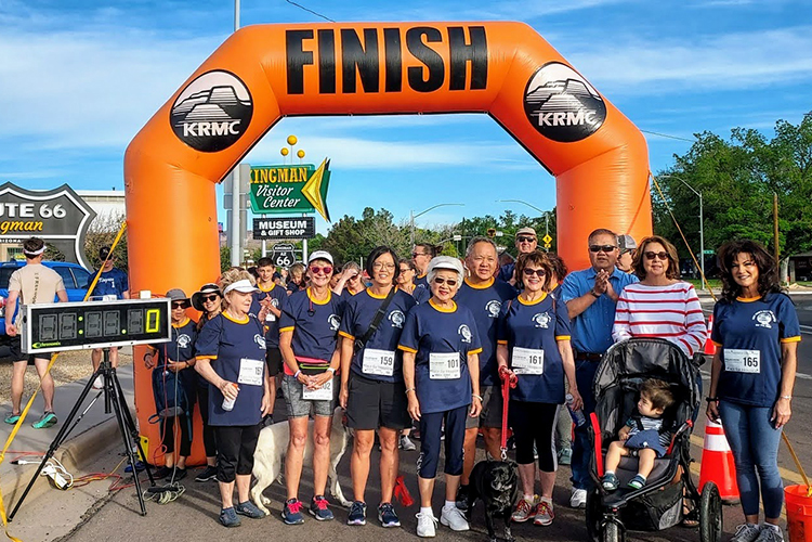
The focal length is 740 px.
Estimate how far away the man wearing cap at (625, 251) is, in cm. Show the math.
Edge pixels: (627, 234), (626, 273)
Actual size ≈ 30.8 cm
Apparent size = √((627 − 626)² + (273 − 234)²) = 39 px
Depth = focal length × actual size ÷ apparent size = 740 × 30.8 ÷ 39 = 584.4 cm
